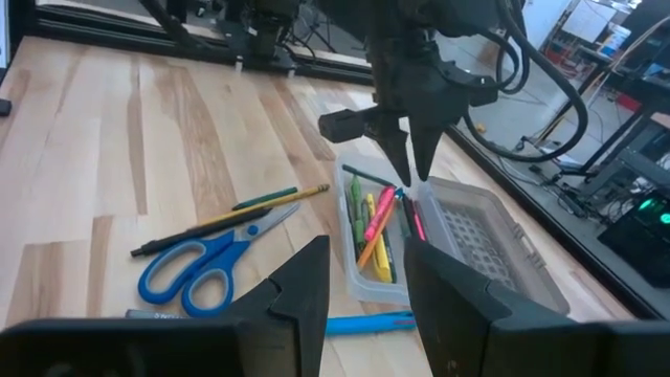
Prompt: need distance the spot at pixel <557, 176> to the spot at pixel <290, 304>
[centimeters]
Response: 367.8 cm

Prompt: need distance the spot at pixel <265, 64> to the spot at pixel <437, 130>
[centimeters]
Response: 43.3 cm

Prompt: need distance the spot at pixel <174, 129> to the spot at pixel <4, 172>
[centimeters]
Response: 17.4 cm

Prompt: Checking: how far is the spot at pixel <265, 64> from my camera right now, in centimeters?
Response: 65.7 cm

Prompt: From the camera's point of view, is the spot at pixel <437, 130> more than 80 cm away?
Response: nope

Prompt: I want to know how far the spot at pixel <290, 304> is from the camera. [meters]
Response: 0.063 m

